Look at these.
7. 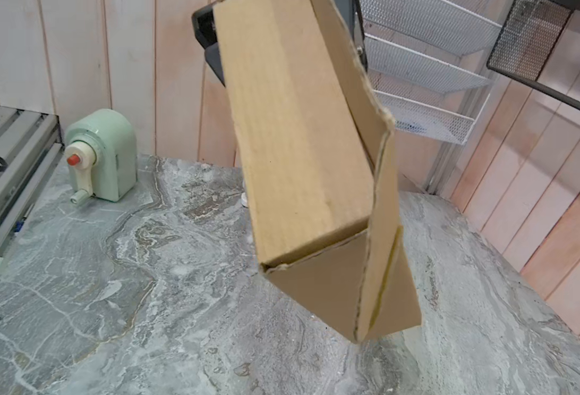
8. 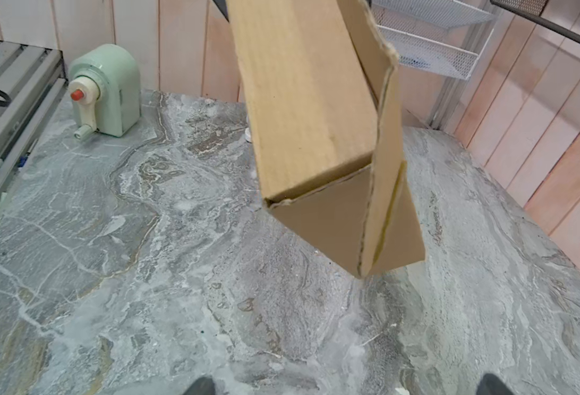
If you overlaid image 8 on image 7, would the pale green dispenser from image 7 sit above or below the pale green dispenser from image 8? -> below
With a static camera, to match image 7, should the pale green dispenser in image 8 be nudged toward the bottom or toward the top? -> toward the bottom
